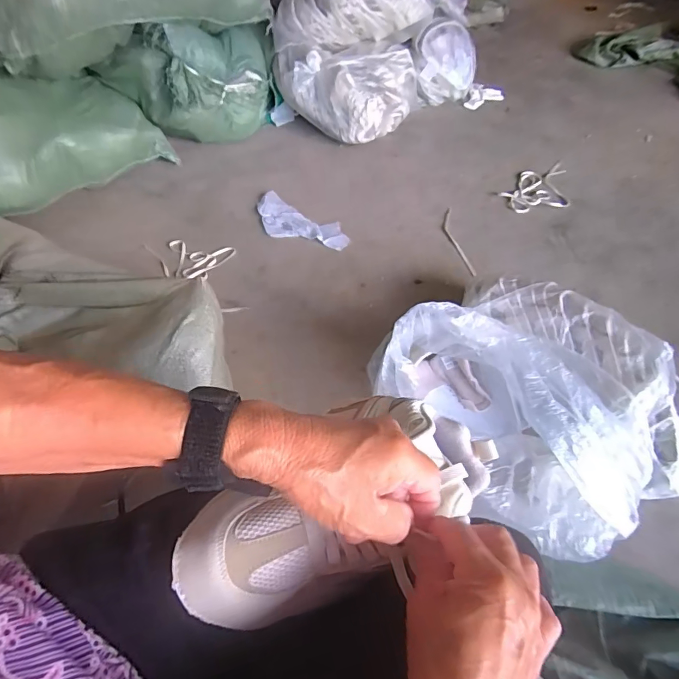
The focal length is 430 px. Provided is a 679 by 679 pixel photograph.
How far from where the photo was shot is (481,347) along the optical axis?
637mm

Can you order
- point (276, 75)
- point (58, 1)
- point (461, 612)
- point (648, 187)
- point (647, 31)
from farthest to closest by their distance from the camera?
1. point (647, 31)
2. point (276, 75)
3. point (648, 187)
4. point (58, 1)
5. point (461, 612)

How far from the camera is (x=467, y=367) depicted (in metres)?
0.743

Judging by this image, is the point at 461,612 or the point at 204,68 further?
the point at 204,68

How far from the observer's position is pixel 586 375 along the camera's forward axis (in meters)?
0.700

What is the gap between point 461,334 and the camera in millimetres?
637

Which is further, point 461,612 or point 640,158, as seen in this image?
point 640,158

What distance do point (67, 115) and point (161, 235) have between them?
15.54 inches

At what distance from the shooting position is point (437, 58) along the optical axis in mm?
1451

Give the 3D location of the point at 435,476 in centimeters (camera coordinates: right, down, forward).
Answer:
(6.0, 8.6, 27.2)

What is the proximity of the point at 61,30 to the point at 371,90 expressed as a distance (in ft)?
2.705

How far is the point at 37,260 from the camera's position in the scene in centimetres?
77.5

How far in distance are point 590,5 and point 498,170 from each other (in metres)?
1.584

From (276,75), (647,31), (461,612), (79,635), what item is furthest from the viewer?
(647,31)

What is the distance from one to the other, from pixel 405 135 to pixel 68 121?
0.976m

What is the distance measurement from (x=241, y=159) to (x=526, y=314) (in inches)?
40.47

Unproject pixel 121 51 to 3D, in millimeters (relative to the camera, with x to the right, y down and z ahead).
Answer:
(-603, -796, 1192)

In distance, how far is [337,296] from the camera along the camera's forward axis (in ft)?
3.224

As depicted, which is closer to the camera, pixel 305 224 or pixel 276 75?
pixel 305 224

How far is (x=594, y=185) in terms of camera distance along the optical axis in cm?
120.3

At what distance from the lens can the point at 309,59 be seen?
50.84 inches

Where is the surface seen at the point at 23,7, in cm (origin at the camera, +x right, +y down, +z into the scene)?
(-74.2, -77.9, 101.1)

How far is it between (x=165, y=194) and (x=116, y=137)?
0.184 m
